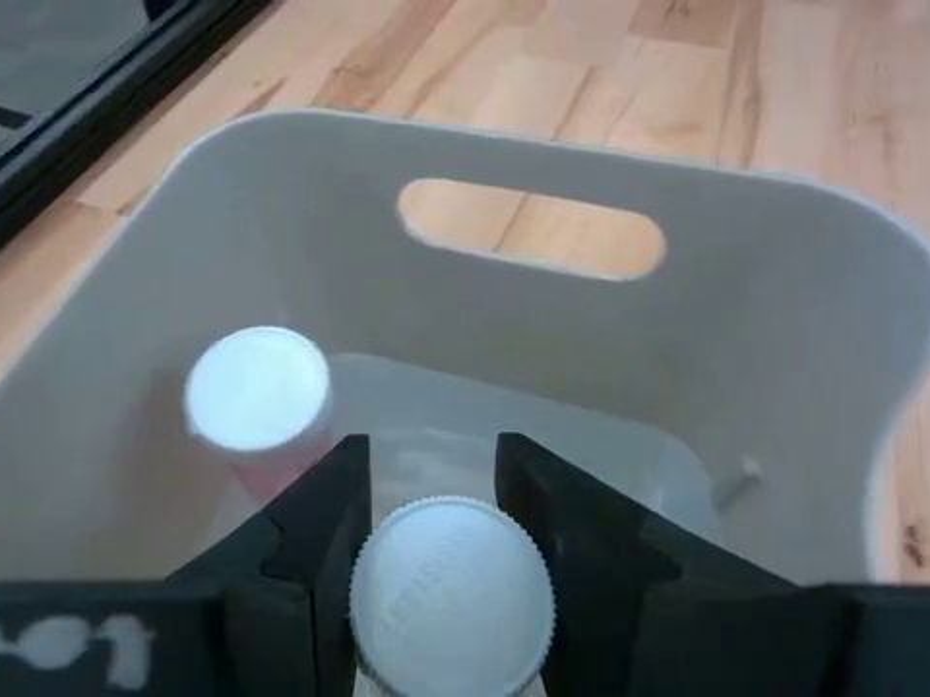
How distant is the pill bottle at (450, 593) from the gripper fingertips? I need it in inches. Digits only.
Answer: 1.4
